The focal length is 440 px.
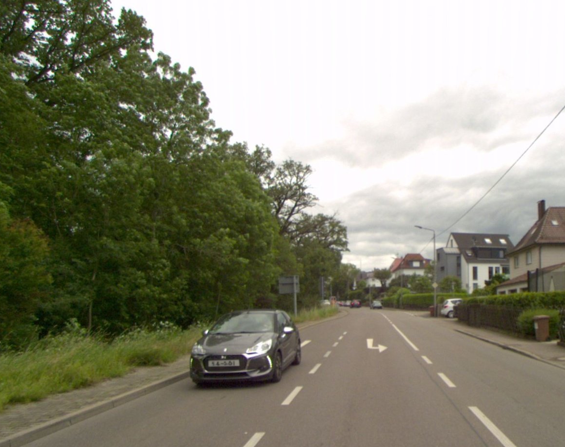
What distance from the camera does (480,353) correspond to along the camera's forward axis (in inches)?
486

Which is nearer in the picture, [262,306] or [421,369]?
[421,369]

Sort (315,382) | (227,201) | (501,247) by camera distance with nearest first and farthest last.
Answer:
(315,382) < (227,201) < (501,247)

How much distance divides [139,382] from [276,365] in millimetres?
3201

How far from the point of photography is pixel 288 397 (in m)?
7.70

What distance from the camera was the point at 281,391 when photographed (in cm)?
828

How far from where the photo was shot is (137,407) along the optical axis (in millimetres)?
7778

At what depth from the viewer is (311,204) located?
59057mm

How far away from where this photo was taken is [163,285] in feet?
72.5

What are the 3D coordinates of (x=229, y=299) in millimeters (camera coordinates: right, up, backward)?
(-3265, -5023, -29832)

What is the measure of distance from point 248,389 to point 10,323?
8.29 metres

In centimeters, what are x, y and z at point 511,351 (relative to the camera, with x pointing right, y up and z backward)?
(712, -387, -1225)

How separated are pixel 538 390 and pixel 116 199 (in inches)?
772

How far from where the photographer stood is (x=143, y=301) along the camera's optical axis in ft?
69.0

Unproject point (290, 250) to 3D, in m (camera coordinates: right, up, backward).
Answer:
(1.32, -3.34, -52.61)

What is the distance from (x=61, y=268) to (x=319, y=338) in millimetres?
10459

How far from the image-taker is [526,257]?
135 feet

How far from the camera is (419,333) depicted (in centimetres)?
2026

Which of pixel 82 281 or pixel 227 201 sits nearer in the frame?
pixel 82 281

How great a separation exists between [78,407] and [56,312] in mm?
10731

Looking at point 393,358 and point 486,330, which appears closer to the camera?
point 393,358

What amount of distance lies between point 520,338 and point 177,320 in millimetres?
18520

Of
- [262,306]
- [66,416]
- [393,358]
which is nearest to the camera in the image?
[66,416]
